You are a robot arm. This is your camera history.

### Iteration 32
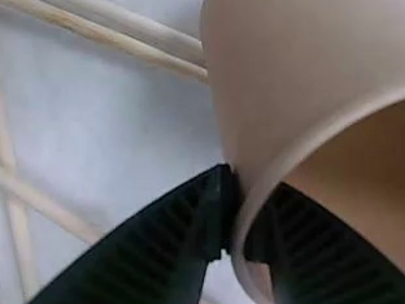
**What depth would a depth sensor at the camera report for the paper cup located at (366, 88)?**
Depth: 4.2 inches.


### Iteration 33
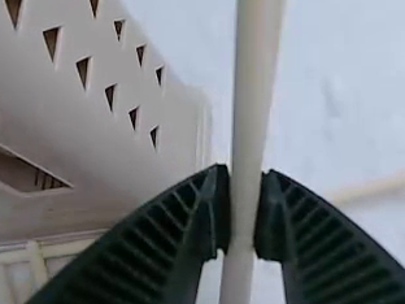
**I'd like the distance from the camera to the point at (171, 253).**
It's about 4.3 inches away.

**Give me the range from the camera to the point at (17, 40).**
Close to 6.1 inches.

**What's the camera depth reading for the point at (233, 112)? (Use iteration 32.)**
Roughly 5.5 inches.

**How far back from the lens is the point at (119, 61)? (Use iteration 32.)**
Roughly 8.0 inches.


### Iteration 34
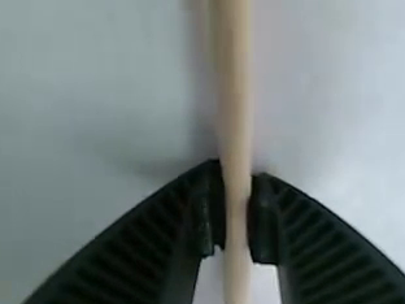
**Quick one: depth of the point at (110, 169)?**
Estimated at 5.7 inches.

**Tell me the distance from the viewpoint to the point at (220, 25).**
Around 4.9 inches.

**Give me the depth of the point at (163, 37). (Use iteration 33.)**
Looks like 12.7 inches.

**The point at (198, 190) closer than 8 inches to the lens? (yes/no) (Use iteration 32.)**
yes

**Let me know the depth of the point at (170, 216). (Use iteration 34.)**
4.6 inches from the camera.

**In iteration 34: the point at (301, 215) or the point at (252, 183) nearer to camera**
I'd say the point at (301, 215).

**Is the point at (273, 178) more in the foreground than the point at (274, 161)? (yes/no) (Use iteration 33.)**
yes

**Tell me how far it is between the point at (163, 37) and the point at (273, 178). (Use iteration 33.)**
Around 7.9 inches.

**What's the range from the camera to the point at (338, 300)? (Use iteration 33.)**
The point at (338, 300) sits about 3.7 inches away.

